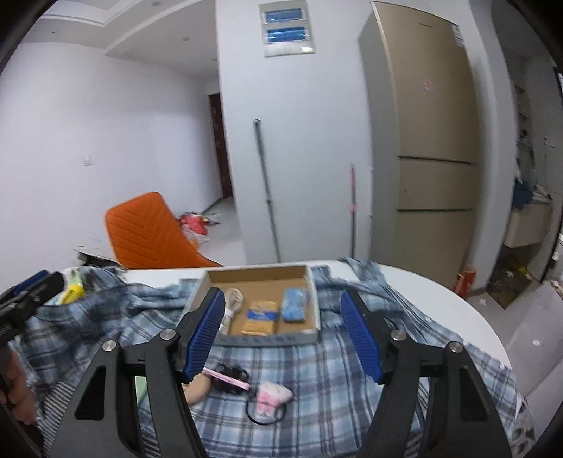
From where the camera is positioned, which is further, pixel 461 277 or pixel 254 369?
pixel 461 277

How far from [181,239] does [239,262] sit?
104.5 cm

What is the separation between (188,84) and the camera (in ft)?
8.979

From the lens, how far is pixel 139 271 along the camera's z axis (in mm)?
594

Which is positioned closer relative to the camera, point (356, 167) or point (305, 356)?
point (305, 356)

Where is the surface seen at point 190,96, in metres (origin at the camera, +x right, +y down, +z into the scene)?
(-1.513, -2.356, 2.880)

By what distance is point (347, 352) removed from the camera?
301mm

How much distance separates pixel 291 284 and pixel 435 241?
0.915 metres

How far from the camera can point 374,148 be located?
117.6 centimetres

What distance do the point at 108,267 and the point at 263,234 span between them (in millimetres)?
1150

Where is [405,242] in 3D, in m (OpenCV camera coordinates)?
(0.636, 0.038, 0.965)

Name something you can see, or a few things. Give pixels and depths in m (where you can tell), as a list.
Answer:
- blue plaid shirt (317,384): 0.256 m
- pink hair tie (271,395)
- open cardboard box (257,278): 0.489 m
- pink pen (227,379): 0.246 m
- blue tissue pack (294,305): 0.383 m
- yellow pack (259,317): 0.370 m

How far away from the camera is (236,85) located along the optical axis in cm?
116.5

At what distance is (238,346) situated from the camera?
332 millimetres

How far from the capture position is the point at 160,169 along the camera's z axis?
2.365 meters

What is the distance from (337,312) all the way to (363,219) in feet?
3.956

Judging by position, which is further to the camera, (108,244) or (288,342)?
(108,244)

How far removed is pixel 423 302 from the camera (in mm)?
367
